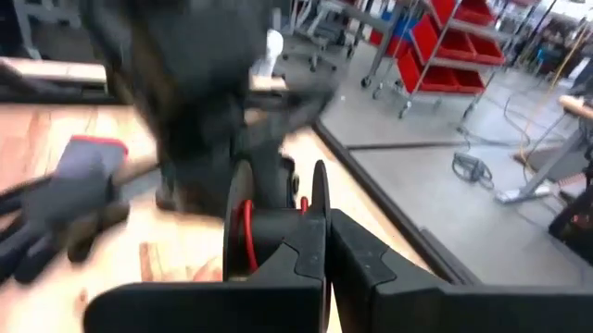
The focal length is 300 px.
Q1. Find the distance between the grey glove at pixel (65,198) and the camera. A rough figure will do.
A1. 0.13 m or so.

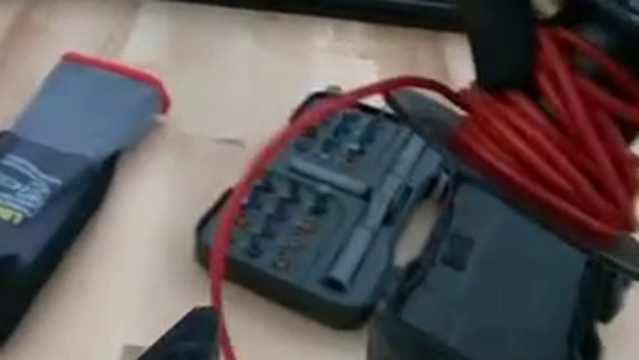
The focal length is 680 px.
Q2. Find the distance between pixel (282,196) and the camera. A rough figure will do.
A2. 0.34 m or so.

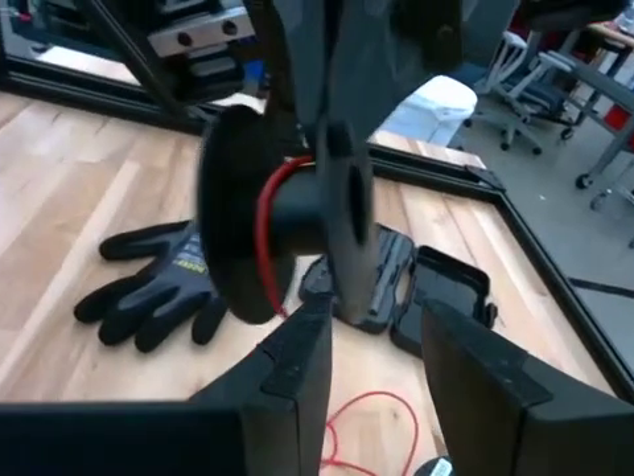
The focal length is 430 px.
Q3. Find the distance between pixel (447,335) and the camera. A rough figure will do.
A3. 0.08 m or so.

